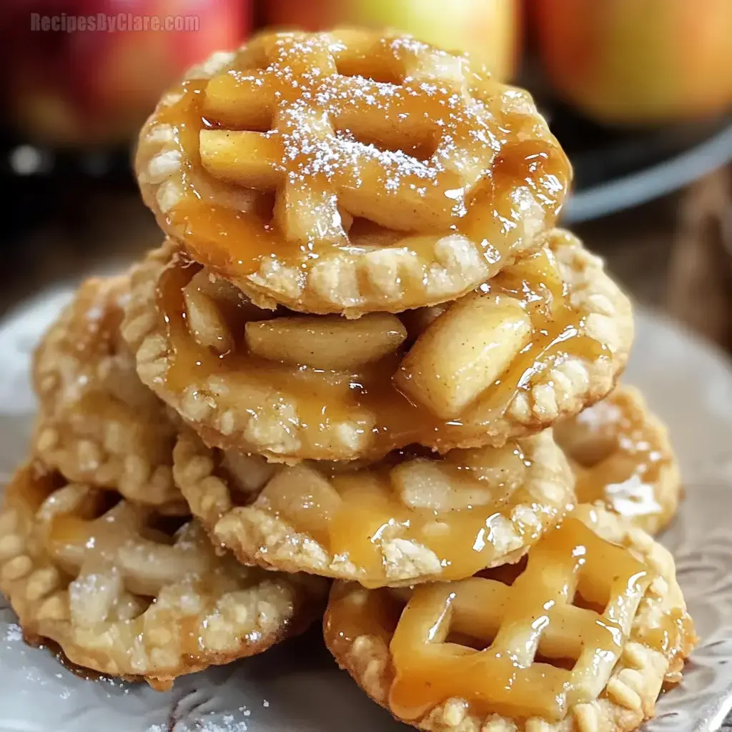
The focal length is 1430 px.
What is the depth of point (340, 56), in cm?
22.5
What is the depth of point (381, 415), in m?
0.211
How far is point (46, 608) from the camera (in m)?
0.229
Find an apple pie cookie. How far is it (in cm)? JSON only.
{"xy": [379, 358], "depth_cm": 21.5}
